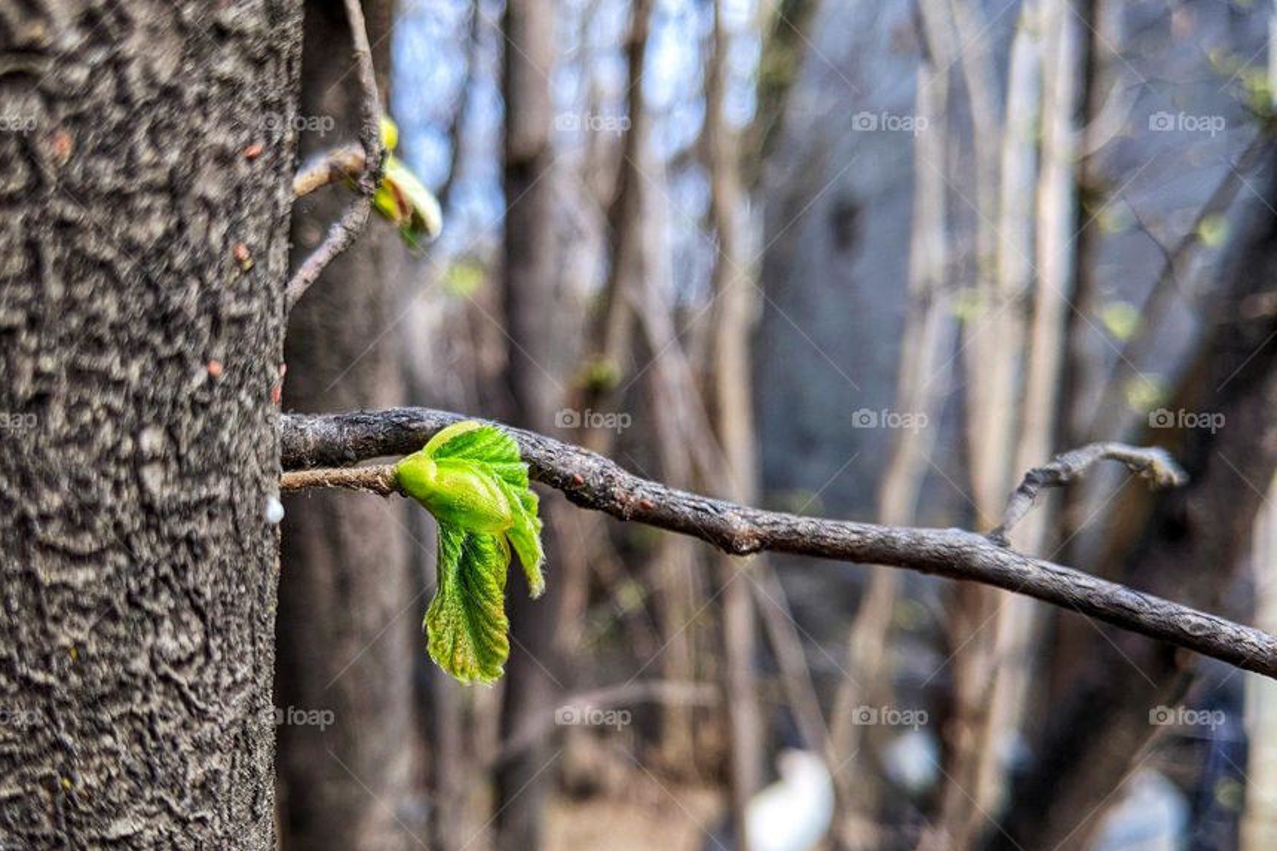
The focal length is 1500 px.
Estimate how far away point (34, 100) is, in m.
0.155
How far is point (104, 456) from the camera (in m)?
0.163
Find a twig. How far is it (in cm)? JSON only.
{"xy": [1077, 468], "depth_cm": 21.9}
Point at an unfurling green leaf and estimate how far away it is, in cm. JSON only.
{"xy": [474, 541], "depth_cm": 20.2}
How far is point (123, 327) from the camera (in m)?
0.162
